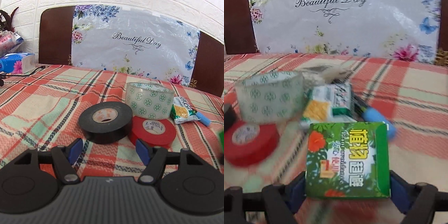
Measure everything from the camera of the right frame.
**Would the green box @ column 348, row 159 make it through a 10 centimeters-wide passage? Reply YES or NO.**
YES

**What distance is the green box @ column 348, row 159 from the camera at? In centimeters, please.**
12.3 centimeters from the camera.

